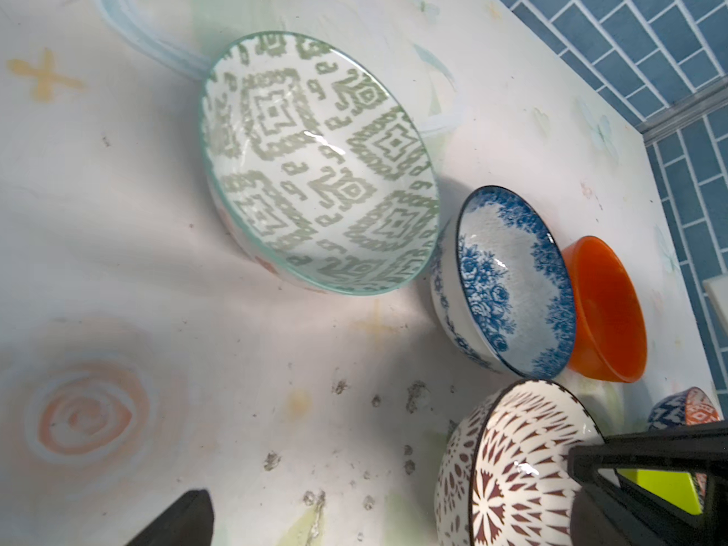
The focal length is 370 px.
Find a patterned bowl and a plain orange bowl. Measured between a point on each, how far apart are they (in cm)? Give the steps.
Patterned bowl: at (502, 299), depth ≈ 26.5 cm
Plain orange bowl: at (613, 322), depth ≈ 31.5 cm
Offset in the image plane ≈ 11.1 cm
Depth offset = 31.5 - 26.5 = 5.0 cm
Distance = √(offset in the image plane² + depth offset²) = √(11.1² + 5.0²) = 12.2 cm
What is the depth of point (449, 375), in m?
0.250
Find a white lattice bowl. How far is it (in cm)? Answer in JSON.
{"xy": [506, 488], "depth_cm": 21.4}
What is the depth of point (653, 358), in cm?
47.9
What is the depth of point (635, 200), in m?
0.615
